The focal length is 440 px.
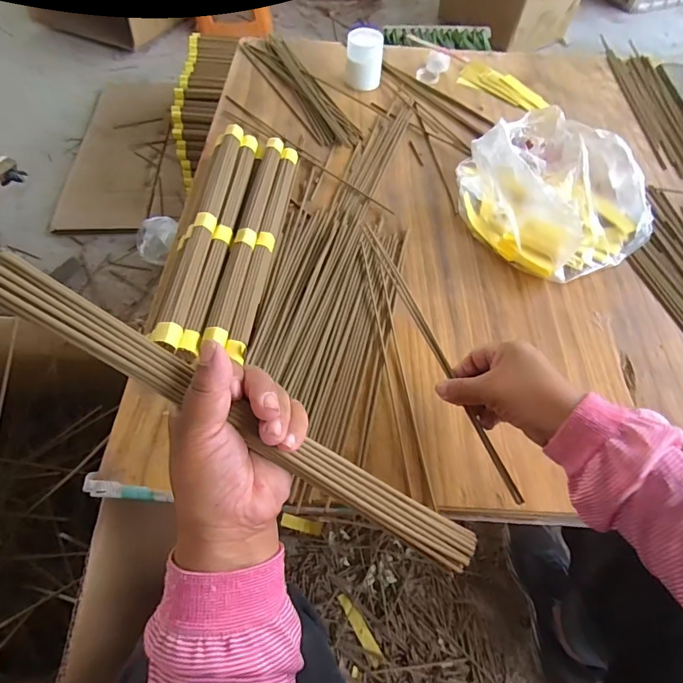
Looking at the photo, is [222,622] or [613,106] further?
[613,106]

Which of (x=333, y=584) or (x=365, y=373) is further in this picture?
(x=333, y=584)

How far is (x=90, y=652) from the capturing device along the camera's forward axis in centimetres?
35.9

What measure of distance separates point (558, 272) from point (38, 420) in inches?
26.37

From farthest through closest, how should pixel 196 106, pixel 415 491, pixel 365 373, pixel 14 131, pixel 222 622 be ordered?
pixel 14 131
pixel 196 106
pixel 365 373
pixel 415 491
pixel 222 622

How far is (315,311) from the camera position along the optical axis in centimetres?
46.8

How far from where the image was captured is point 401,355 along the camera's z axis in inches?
17.57

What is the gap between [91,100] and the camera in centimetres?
140.2

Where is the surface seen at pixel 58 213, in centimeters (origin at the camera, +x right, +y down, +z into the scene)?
(-71.6, -32.4, 110.8)

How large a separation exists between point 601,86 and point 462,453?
2.292 ft

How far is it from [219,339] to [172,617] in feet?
0.77

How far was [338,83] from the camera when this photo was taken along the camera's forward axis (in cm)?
69.4

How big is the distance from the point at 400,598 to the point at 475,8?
186.6 cm

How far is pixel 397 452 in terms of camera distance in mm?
394

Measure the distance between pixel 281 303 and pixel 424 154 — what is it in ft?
1.06

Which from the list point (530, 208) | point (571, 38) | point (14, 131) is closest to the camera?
point (530, 208)

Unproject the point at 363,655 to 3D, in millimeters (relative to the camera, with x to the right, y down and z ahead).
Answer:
(33, 477, 664)

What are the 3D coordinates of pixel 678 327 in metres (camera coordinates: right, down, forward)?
(0.367, -0.015, 0.476)

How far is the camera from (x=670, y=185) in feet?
1.97

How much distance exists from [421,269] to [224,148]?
0.924 feet

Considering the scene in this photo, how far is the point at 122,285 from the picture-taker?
3.324 ft

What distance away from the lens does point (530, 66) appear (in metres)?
0.77

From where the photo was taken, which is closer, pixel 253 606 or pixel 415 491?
pixel 253 606
